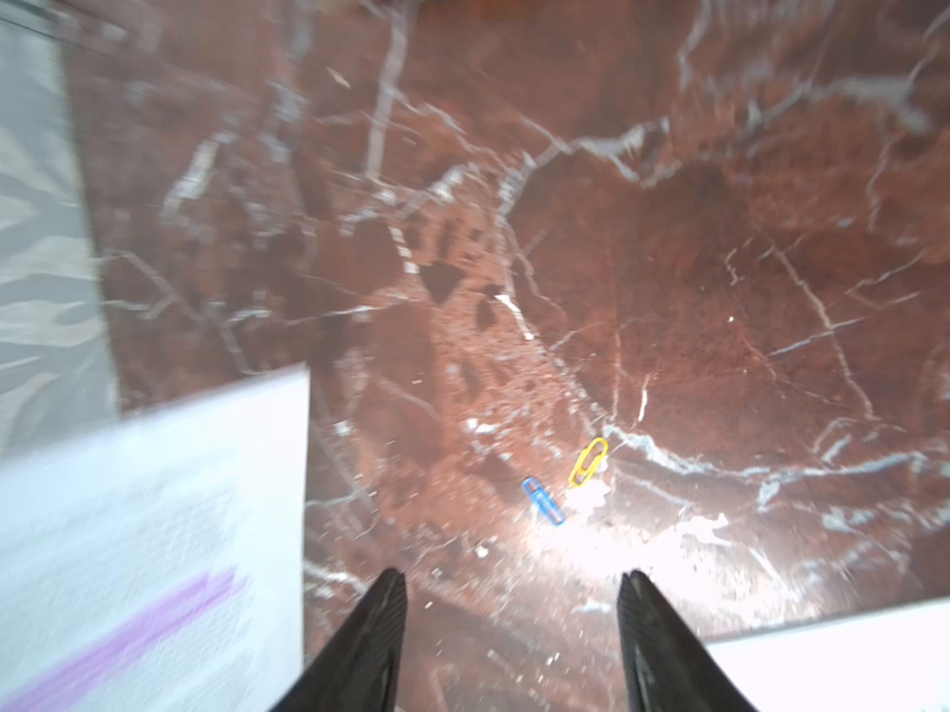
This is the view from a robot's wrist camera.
The blue paperclip at pixel (532, 485) is, relative to the gripper in this image, on the right.
Increasing the gripper's distance from the yellow paperclip at pixel (588, 473) requires a lateral move to the left.
